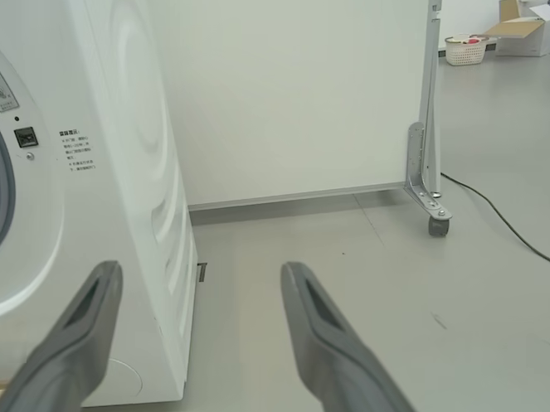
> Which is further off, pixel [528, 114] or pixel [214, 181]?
Pixel [528, 114].
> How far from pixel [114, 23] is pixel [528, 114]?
1687mm.
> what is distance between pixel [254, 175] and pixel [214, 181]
104mm.
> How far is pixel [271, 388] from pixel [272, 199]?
582mm.
